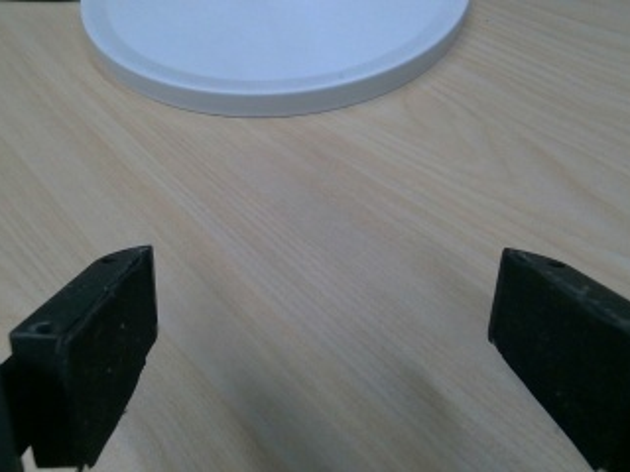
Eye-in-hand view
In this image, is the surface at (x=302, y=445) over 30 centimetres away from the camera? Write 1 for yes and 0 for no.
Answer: 0
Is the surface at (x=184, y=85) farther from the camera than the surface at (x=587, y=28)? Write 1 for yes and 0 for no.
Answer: 0
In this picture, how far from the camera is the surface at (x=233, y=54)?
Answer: It's 19 centimetres away.
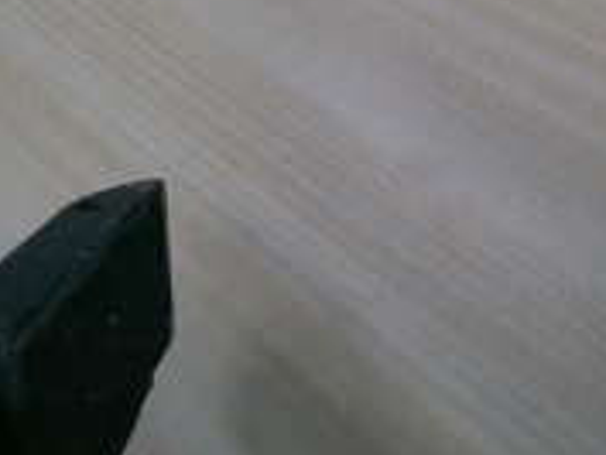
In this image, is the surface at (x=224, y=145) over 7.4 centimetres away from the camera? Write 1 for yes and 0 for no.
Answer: 1
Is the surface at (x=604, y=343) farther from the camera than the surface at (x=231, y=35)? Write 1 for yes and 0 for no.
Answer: 0
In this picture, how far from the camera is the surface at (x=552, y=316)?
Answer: It's 11 centimetres away.
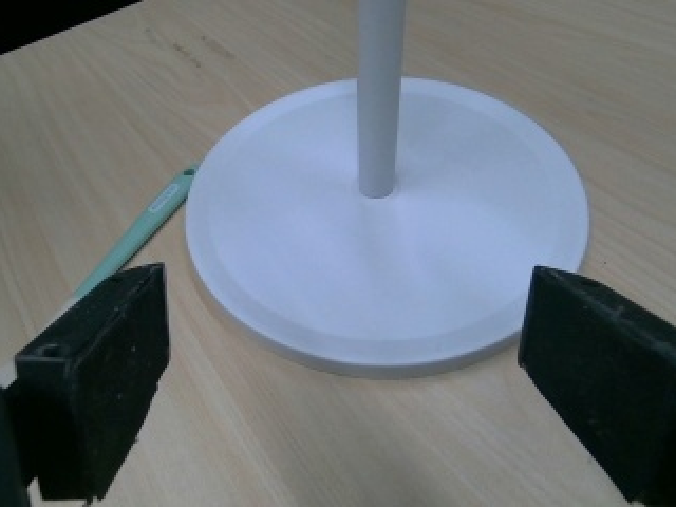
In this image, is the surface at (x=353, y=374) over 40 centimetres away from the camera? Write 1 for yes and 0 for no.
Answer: 0
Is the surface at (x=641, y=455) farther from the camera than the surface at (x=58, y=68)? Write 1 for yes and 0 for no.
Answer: 0
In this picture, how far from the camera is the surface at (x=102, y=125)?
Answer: It's 32 centimetres away.
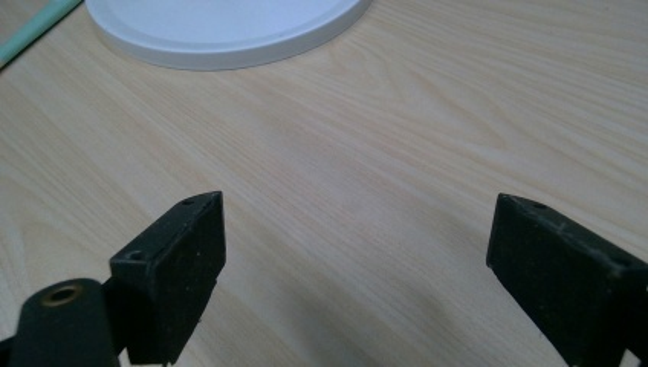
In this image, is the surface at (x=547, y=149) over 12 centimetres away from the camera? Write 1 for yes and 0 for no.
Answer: 1
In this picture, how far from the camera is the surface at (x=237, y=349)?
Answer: It's 12 centimetres away.
